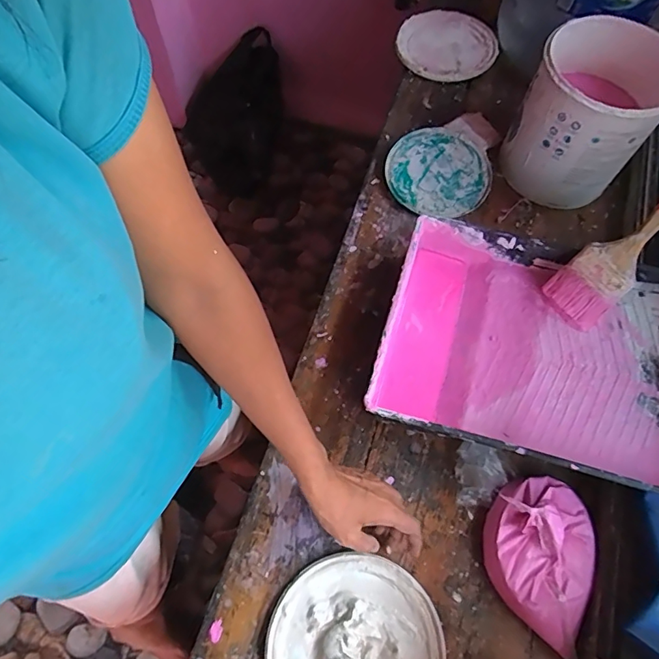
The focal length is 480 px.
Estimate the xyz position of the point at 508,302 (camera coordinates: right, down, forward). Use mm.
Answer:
(233, -35, 628)

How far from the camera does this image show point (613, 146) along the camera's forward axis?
62.5 cm

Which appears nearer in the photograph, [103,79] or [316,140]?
[103,79]

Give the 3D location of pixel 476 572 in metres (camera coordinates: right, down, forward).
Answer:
(0.164, 0.270, 0.537)

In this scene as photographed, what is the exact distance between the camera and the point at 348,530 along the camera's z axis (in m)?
0.46

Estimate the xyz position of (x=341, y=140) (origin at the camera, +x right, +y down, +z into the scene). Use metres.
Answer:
(0.043, -0.672, 1.720)

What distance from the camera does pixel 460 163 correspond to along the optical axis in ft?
2.46

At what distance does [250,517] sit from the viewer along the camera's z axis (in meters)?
0.55

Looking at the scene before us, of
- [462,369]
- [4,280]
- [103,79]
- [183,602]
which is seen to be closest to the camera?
[4,280]

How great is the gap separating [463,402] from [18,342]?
486 millimetres

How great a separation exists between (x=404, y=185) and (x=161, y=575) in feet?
2.23

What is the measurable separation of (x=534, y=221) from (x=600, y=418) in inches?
12.67

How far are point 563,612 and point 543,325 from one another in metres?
0.32

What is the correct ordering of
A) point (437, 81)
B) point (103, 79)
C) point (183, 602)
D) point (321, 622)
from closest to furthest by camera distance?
1. point (103, 79)
2. point (321, 622)
3. point (437, 81)
4. point (183, 602)

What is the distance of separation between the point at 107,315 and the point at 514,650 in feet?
1.76

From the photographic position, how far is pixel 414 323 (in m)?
0.64

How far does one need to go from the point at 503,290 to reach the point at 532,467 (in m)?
0.23

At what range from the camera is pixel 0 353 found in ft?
0.62

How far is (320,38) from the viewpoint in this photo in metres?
1.40

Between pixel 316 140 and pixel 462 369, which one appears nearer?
pixel 462 369

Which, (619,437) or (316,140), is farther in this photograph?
(316,140)

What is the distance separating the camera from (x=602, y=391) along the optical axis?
56.7cm

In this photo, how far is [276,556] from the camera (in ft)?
1.75
